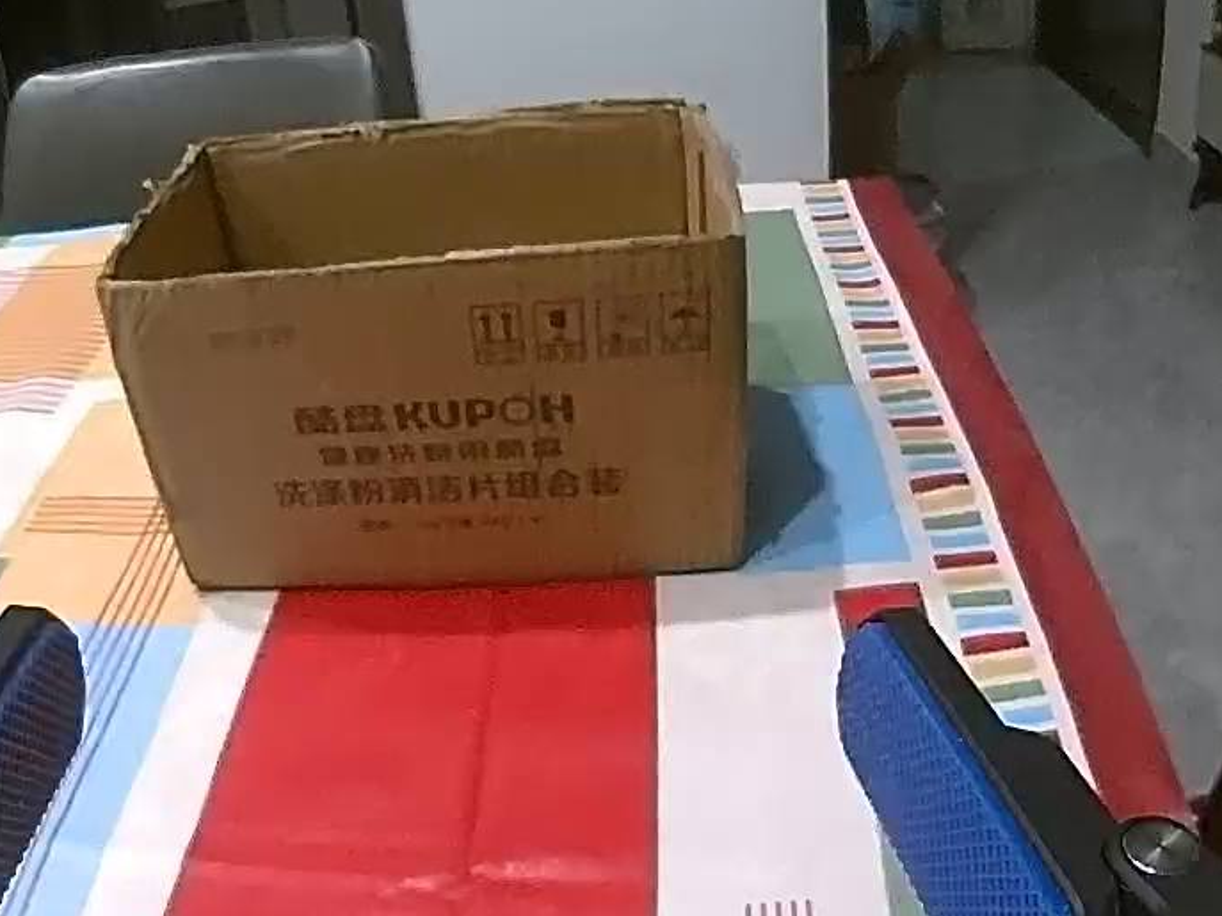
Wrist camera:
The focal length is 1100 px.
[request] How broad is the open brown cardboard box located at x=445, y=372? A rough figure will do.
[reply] About 234 millimetres
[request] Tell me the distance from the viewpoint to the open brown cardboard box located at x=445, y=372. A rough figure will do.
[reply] About 390 millimetres
